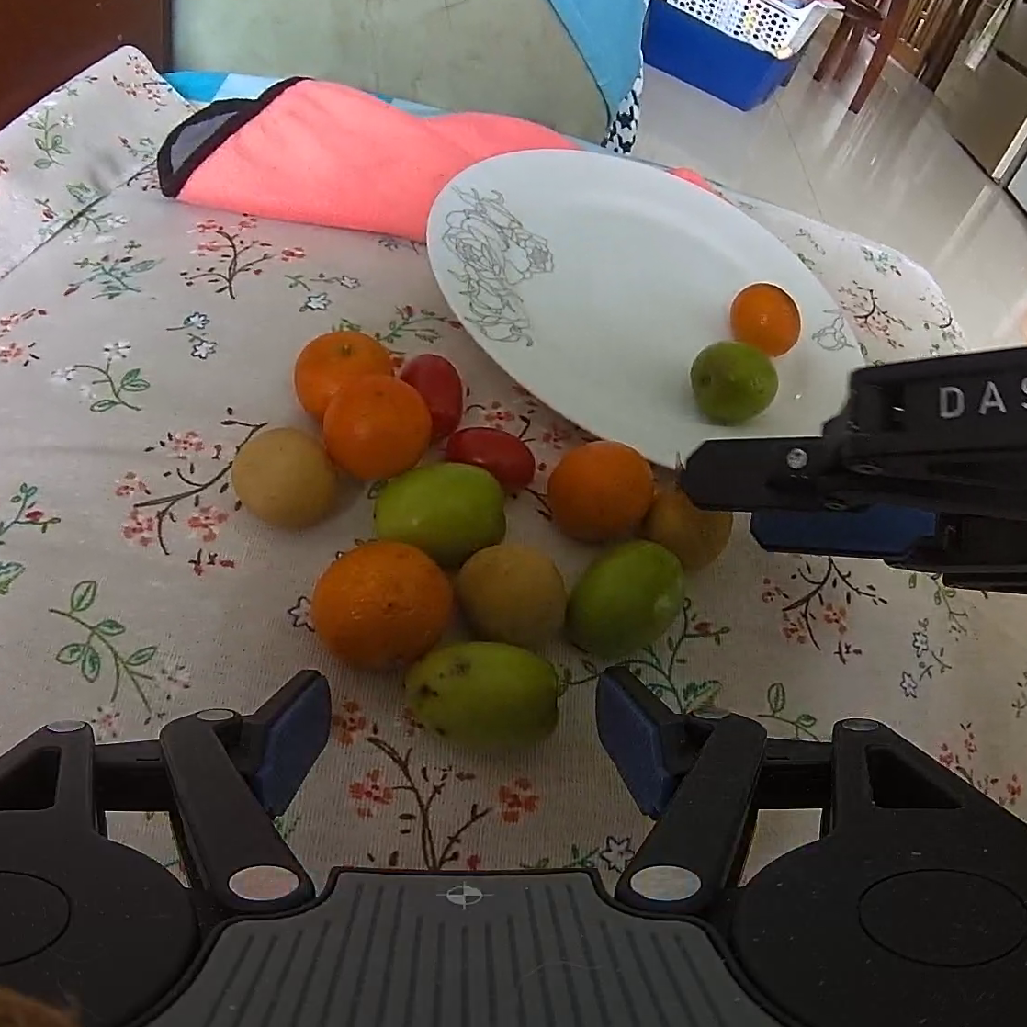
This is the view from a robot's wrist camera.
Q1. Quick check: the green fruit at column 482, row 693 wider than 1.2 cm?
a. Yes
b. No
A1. a

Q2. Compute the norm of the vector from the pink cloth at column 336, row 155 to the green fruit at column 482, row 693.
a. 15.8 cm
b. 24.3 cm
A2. b

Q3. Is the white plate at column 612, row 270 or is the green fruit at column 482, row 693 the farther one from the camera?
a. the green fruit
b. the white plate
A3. b

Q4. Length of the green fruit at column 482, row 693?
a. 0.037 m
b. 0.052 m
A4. a

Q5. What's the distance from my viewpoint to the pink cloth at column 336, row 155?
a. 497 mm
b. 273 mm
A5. b

